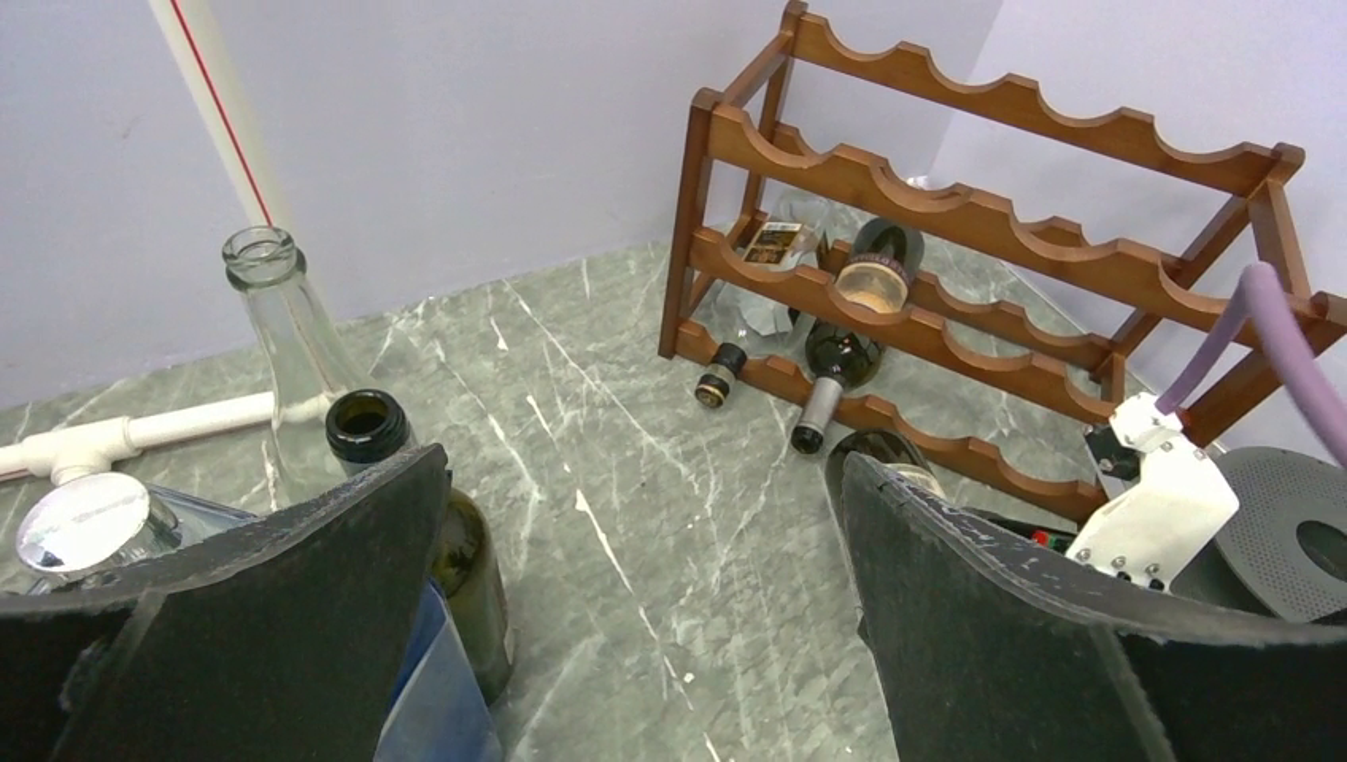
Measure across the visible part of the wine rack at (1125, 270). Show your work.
Physical size: about 44.0 cm
Edges: (682, 172), (1303, 267)
Apparent size = sqrt((1303 - 682)^2 + (267 - 172)^2) = 628 px
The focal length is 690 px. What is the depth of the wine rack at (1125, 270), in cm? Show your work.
Distance from the camera = focal length * physical size / apparent size = 690 * 44.0 / 628 = 48.3 cm
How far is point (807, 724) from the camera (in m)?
0.478
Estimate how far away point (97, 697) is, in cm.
5.9
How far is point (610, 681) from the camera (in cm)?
48.3
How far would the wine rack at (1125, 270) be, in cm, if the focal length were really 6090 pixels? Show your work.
Distance from the camera = focal length * physical size / apparent size = 6090 * 44.0 / 628 = 426.7 cm
